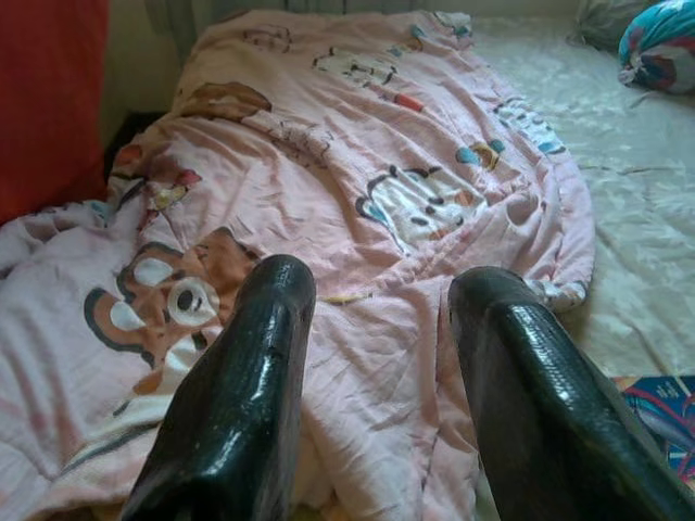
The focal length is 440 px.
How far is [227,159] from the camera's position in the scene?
0.670m

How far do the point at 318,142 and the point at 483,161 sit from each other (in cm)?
27.0

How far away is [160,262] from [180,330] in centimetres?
11.2

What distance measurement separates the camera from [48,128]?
0.500m

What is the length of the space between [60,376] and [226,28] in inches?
37.79

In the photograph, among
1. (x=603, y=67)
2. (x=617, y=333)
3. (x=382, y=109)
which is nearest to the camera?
(x=617, y=333)

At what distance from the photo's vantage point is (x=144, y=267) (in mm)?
502

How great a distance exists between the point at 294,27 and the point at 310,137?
0.567 m

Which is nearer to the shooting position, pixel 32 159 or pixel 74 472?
pixel 74 472

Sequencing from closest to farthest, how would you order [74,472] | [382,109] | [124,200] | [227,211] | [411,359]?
[74,472], [411,359], [227,211], [124,200], [382,109]

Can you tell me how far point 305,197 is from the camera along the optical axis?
0.604 m

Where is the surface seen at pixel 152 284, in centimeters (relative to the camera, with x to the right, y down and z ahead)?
(-21.3, 2.7, 47.9)

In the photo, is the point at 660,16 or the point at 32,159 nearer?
the point at 32,159

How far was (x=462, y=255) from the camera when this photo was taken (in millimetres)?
493

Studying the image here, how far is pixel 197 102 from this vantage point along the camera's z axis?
2.730ft

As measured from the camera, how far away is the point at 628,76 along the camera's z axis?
0.993 m

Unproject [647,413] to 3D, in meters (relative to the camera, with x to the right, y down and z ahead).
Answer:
(0.285, 0.145, 0.407)

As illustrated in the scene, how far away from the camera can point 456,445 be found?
0.366 m

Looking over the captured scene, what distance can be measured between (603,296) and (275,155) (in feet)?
1.614

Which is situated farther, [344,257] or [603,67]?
[603,67]

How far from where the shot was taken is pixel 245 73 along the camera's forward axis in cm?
91.2

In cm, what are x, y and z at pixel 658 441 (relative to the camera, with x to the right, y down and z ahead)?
(28.1, 16.3, 38.6)

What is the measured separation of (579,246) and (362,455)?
40.8cm
